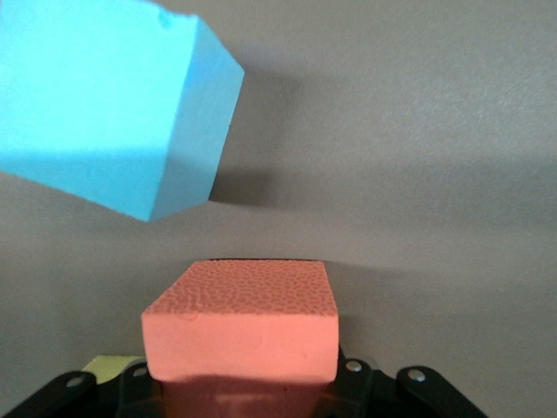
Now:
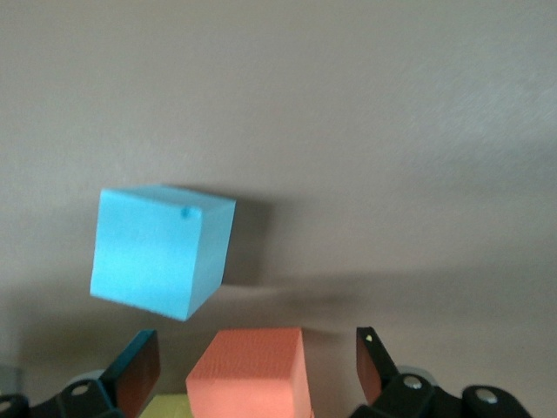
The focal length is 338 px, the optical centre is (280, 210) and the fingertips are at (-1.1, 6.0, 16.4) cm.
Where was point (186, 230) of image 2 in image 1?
[166, 47]
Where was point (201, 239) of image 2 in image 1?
[191, 74]
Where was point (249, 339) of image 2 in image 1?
[246, 269]
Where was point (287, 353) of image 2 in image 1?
[317, 286]
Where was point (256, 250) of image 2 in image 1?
[268, 150]
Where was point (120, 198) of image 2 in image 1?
out of view
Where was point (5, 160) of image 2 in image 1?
out of view
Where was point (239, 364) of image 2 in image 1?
[239, 295]
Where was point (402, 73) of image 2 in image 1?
out of view
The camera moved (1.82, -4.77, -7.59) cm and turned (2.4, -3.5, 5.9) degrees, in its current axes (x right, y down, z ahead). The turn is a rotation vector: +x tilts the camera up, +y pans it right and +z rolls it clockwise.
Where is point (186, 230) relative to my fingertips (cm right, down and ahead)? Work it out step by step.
Match in image 1: (166, 47)
Lens distortion: small
Without the rotation = (166, 47) rotated by (-2.4, 3.5, -5.9) degrees = (176, 78)
Disparity in y = 78 − 230 = -152 px
Pixels from centre = 78 − 210 = -132 px
Depth = (focal length × move down − pixels from centre × move ahead) ÷ disparity = (338 × (-4.77) − (-132) × (-7.59)) ÷ (-152) = (-1612.26 − 1001.88) ÷ (-152) = -2614.14 ÷ (-152) = 17.2 cm
Right of the camera = (x − centre x) × depth ÷ focal length = (186 − 280) × 17.2 ÷ 338 = -4.8 cm
Down from the camera = (y − centre y) × depth ÷ focal length = (230 − 210) × 17.2 ÷ 338 = 1.0 cm
Offset = (right, down, depth) − fingertips = (-4.8, 1.0, 17.2) − (-1.1, 6.0, 16.4) = (-3.7, -5.0, 0.8) cm
Is that point where the fingertips would close? no
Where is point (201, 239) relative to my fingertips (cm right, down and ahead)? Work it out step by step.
Match in image 1: (191, 74)
Lens distortion: small
Without the rotation = (191, 74) rotated by (-2.4, 3.5, -5.9) degrees = (202, 101)
Disparity in y = 101 − 239 = -138 px
Pixels from centre = 101 − 210 = -109 px
Depth = (focal length × move down − pixels from centre × move ahead) ÷ disparity = (338 × (-4.77) − (-109) × (-7.59)) ÷ (-138) = (-1612.26 − 827.31) ÷ (-138) = -2439.57 ÷ (-138) = 17.7 cm
Right of the camera = (x − centre x) × depth ÷ focal length = (201 − 280) × 17.7 ÷ 338 = -4.1 cm
Down from the camera = (y − centre y) × depth ÷ focal length = (239 − 210) × 17.7 ÷ 338 = 1.5 cm
Offset = (right, down, depth) − fingertips = (-4.1, 1.5, 17.7) − (-1.1, 6.0, 16.4) = (-3.0, -4.5, 1.3) cm
Is that point where the fingertips would close? no
